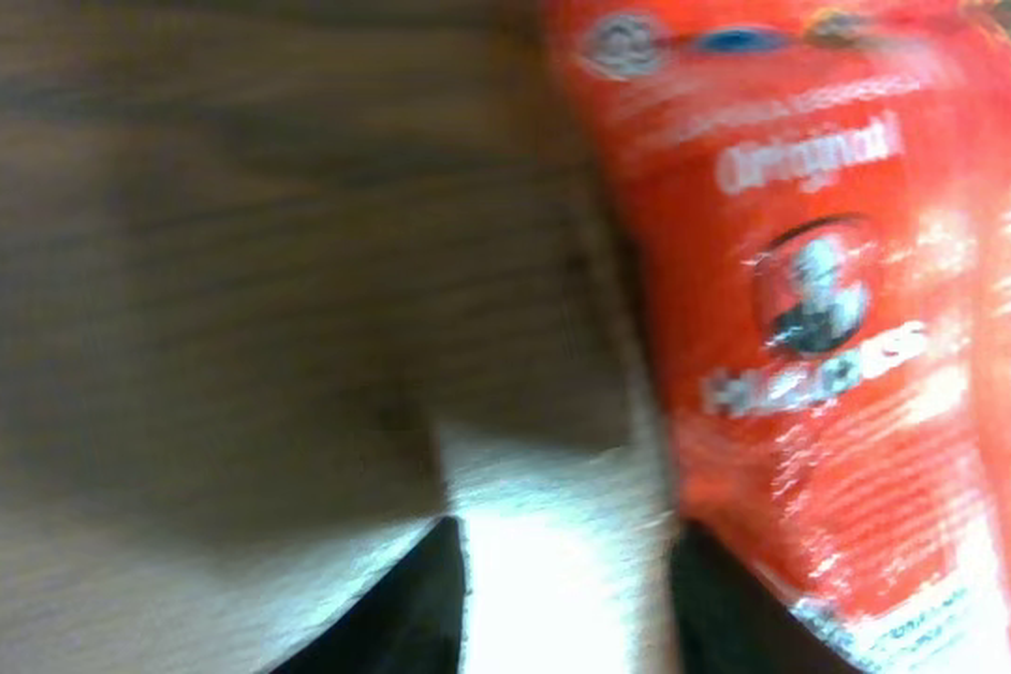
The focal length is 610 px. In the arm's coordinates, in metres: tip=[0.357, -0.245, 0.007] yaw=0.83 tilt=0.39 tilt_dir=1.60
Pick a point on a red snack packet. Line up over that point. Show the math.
Red snack packet: pixel (882, 169)
Spot straight below the gripper: (541, 518)
Offset right in the picture ≈ 0.041 m
Offset up in the picture ≈ 0.059 m
Picture right, in the arm's axes = (cos(yaw), sin(yaw)) = (cos(0.83), sin(0.83)) = (0.675, 0.738)
Picture up, in the arm's axes = (-sin(yaw), cos(yaw)) = (-0.738, 0.675)
Move = offset right × picture right + offset up × picture up = 0.041 × (0.675, 0.738) + 0.059 × (-0.738, 0.675) = (-0.016, 0.070) m
Goal = tip + move = (0.357, -0.245) + (-0.016, 0.070) = (0.341, -0.175) m
Distance to move = √((-0.016)² + 0.070²) = 0.072 m
Lined up before the move (within 0.02 m)? 0.072 ≥ 0.02, so no
